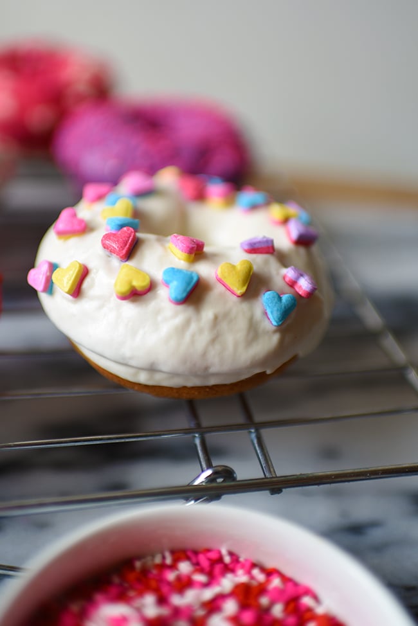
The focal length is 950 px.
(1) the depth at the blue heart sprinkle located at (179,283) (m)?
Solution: 0.229 m
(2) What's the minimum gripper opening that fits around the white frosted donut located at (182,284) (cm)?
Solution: 7.4 cm
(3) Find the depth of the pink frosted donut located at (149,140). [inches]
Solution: 13.7 in
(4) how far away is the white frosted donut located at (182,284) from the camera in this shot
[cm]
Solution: 22.9 cm
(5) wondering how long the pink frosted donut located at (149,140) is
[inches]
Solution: 2.8 in
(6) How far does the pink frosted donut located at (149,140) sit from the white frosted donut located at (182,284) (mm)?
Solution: 132 mm
